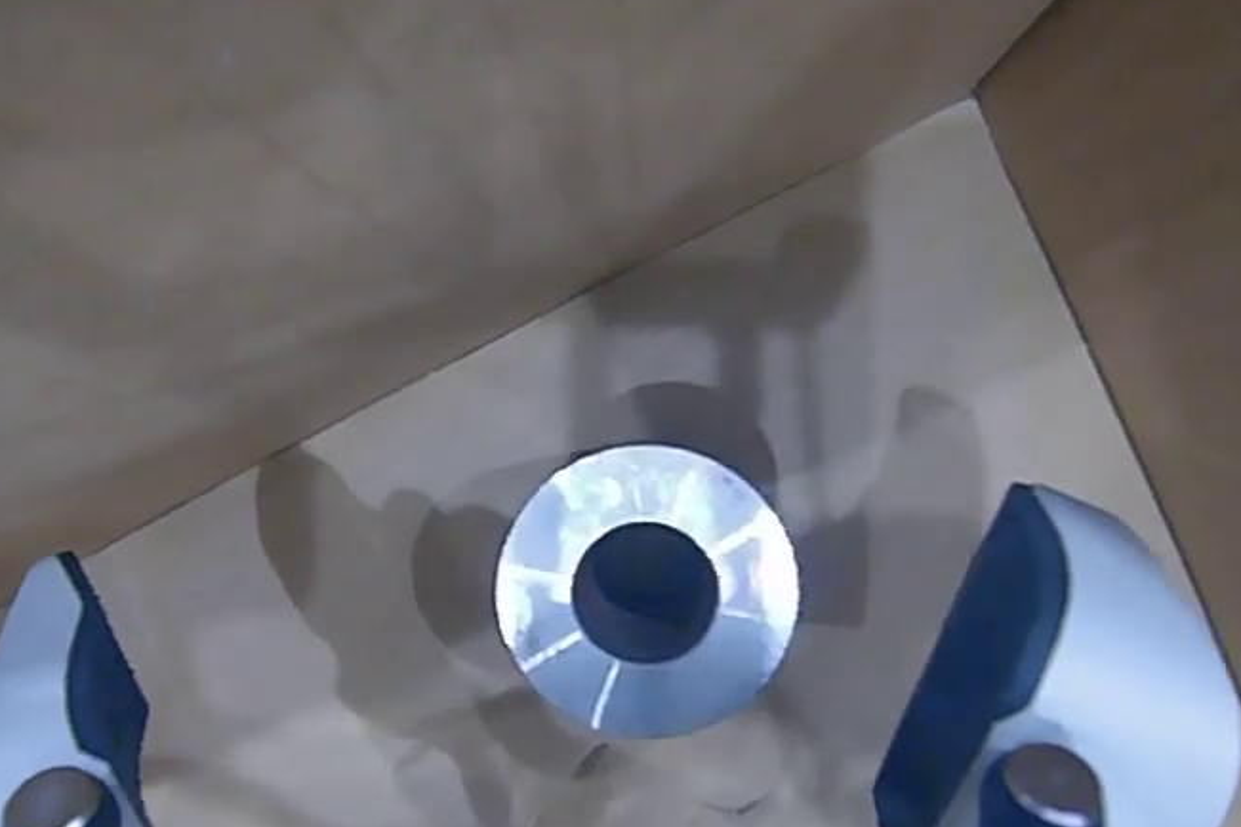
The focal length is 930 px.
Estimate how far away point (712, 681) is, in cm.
12.3
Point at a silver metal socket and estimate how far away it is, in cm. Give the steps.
Pixel: (753, 584)
Opposite edges: (574, 723), (718, 463)
Apparent span = sqrt((718 - 574)^2 + (723 - 463)^2) = 297 px
Real span ≈ 4.0 cm
Depth = focal length * real span / apparent span = 930 * 4.0 / 297 = 12.5 cm
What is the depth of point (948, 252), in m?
0.166
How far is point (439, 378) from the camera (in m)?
0.179
